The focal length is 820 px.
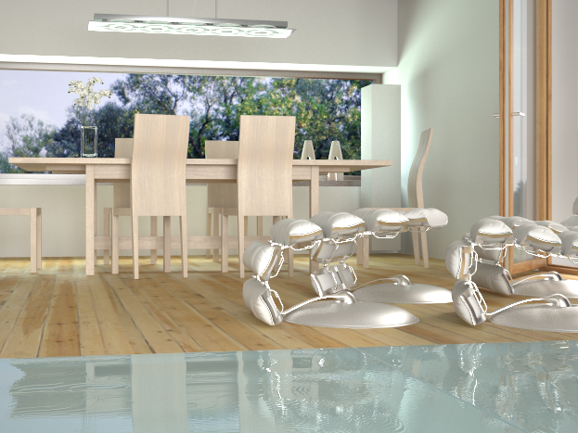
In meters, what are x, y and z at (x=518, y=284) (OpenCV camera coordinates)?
(1.18, 0.35, 4.39)

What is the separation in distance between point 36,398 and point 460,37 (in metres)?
5.58

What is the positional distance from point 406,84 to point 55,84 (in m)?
3.29

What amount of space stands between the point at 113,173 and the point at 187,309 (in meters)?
1.99

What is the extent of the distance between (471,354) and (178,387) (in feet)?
3.18

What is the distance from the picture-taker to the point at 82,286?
14.7ft

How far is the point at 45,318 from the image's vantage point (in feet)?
10.5

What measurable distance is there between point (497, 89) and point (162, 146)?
2.62 metres

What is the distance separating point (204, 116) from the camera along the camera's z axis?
7.93 meters

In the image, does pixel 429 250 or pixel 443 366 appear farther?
pixel 429 250

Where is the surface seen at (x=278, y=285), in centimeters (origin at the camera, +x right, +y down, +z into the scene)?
(-6, 39, 468)

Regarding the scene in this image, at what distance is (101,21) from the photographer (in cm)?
562

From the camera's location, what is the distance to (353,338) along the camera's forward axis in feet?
9.20

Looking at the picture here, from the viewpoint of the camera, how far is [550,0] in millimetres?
5883

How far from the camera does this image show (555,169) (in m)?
5.96

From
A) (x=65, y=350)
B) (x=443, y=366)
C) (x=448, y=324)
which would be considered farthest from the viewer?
(x=448, y=324)

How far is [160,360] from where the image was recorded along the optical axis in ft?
7.76

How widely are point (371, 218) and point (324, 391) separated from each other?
1.23 meters

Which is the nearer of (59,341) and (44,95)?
(59,341)

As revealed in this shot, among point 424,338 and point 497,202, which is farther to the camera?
point 497,202

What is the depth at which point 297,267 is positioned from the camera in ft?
19.8

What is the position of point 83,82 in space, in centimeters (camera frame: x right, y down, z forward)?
(-193, -127, 762)

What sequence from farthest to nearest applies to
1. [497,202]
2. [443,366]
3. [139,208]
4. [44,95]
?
[44,95] → [497,202] → [139,208] → [443,366]
